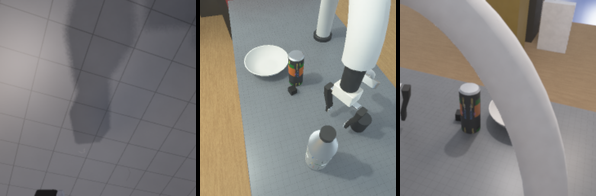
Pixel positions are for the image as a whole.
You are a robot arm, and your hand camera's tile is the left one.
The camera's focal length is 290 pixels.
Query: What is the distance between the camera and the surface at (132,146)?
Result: Looks like 0.149 m.
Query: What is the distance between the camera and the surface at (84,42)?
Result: Looks like 0.115 m.
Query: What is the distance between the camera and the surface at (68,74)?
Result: Looks like 0.124 m.
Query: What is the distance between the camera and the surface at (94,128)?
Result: Looks like 0.142 m.
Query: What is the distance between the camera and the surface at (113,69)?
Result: Looks like 0.122 m.
